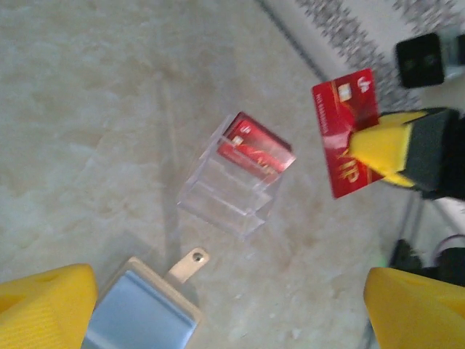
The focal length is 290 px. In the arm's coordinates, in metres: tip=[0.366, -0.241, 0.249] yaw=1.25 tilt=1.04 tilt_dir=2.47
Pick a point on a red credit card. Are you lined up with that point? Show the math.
Red credit card: pixel (254, 148)
Where the gripper would land if it went straight down: (106, 310)
Error right in the picture ~ 0.132 m
Error up in the picture ~ 0.190 m
Picture right, in the arm's axes = (cos(yaw), sin(yaw)) = (cos(1.25), sin(1.25)) = (0.315, 0.949)
Picture up, in the arm's axes = (-sin(yaw), cos(yaw)) = (-0.949, 0.315)
Move = error right * picture right + error up * picture up = 0.132 * (0.315, 0.949) + 0.190 * (-0.949, 0.315) = (-0.139, 0.185) m
Target = tip + move = (0.366, -0.241) + (-0.139, 0.185) = (0.227, -0.056) m
Distance to move = sqrt((-0.139)**2 + 0.185**2) = 0.231 m
Lined up (within 0.02 m)? 0.231 >= 0.02, so no
